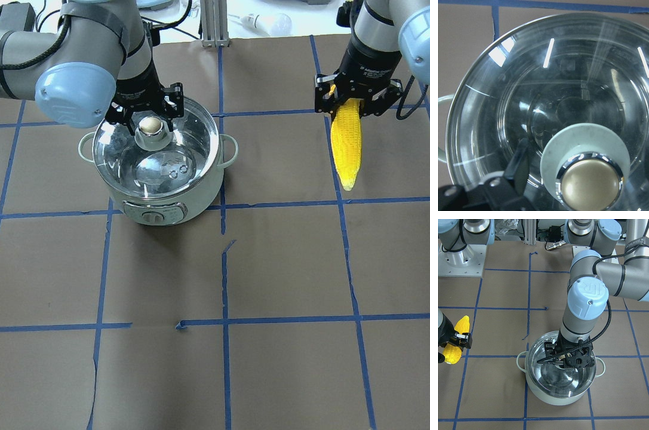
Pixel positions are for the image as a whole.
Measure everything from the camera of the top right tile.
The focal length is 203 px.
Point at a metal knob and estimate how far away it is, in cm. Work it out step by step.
Location: (590, 181)
Edge pixels: (560, 184), (620, 184)
Size in the image = 620 − 560 = 60 px
Physical size ≈ 3.7 cm
Distance = focal length × physical size / size in the image = 203 × 3.7 / 60 = 12.5 cm
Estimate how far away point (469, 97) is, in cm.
17.6
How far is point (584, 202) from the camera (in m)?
0.124
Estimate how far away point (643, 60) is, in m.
0.187
